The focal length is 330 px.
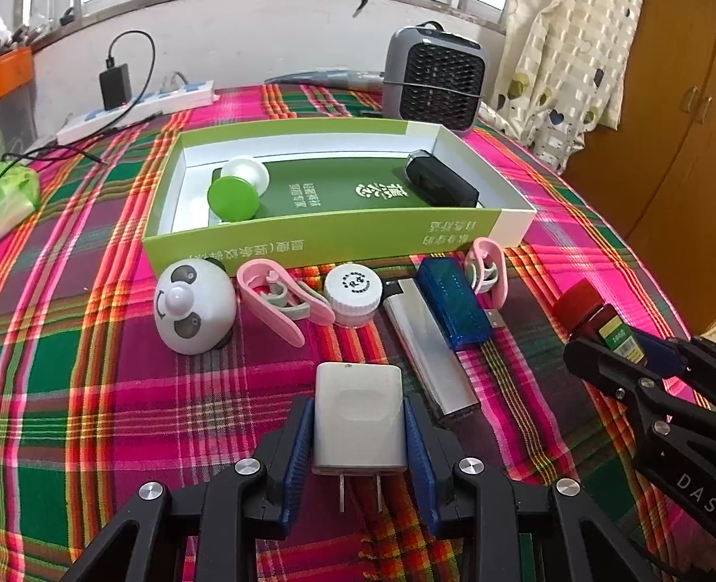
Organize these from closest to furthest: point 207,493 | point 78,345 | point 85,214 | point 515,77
point 207,493
point 78,345
point 85,214
point 515,77

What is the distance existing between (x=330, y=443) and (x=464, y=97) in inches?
14.27

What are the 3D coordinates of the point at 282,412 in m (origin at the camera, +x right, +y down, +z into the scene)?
(-0.031, 0.048, 0.122)

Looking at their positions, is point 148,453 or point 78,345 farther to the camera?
point 78,345

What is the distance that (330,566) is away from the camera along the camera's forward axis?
0.08 meters

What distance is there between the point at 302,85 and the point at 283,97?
86 millimetres

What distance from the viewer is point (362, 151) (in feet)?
0.93

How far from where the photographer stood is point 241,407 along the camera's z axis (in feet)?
0.40

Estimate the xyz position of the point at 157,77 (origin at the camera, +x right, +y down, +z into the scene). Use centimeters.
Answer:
(-37.8, -42.3, 44.1)

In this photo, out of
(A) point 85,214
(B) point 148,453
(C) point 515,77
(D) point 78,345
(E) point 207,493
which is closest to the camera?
(E) point 207,493

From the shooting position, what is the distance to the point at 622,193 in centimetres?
73.3

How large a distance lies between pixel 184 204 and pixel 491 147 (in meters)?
0.37

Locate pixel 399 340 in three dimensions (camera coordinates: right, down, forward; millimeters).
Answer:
(20, 23, 154)

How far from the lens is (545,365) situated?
0.16 m

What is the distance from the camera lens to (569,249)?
24.0 centimetres

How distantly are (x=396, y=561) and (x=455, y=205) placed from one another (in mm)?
211

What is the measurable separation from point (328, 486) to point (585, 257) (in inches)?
10.61

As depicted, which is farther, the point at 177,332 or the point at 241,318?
the point at 241,318

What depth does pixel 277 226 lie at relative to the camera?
14.9 centimetres

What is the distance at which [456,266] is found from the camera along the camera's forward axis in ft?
0.57

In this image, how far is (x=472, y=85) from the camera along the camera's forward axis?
0.978ft

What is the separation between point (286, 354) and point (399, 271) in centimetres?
8.1

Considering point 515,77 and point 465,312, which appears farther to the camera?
point 515,77
